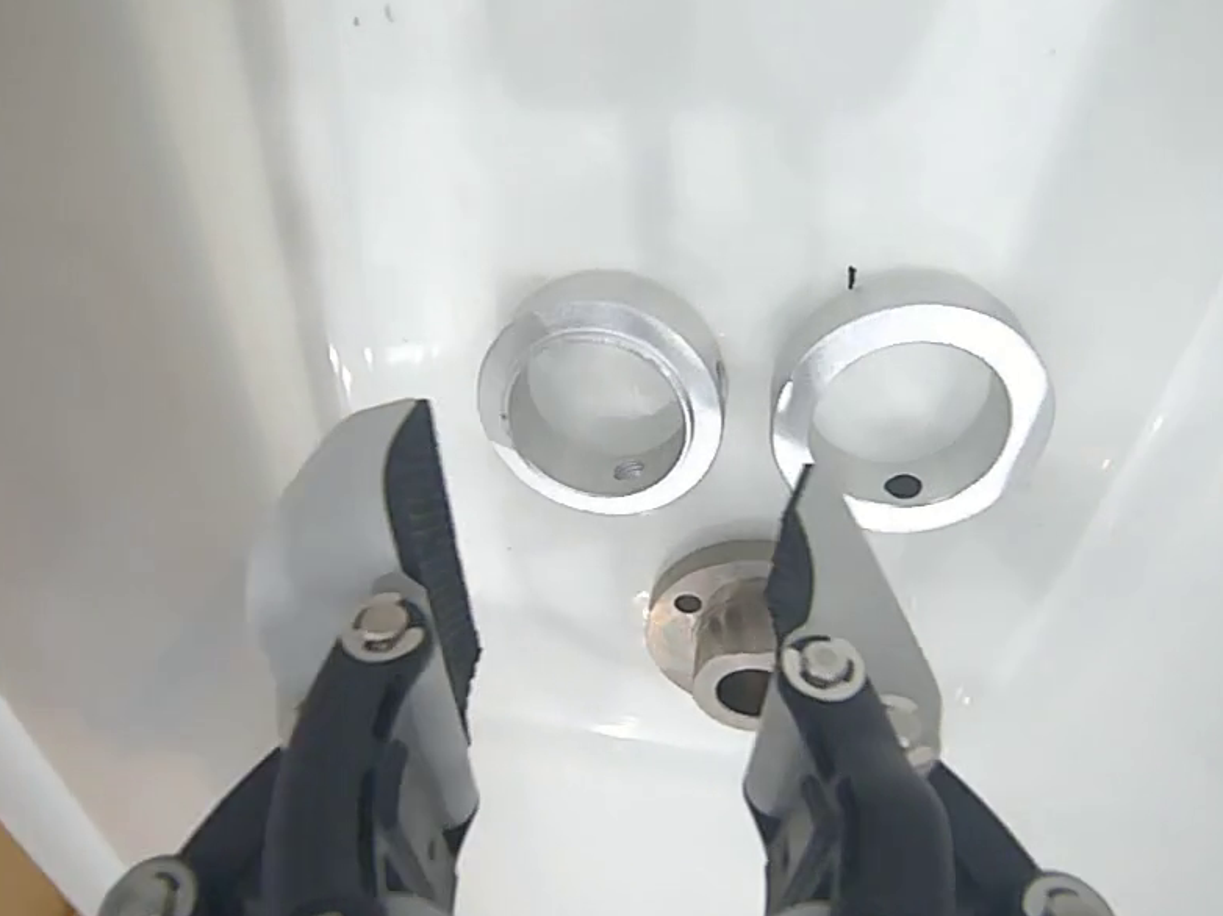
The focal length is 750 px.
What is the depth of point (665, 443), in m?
0.163
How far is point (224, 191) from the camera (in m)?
0.143
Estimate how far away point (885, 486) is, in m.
0.152
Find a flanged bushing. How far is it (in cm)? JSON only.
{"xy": [707, 630], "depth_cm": 17.9}
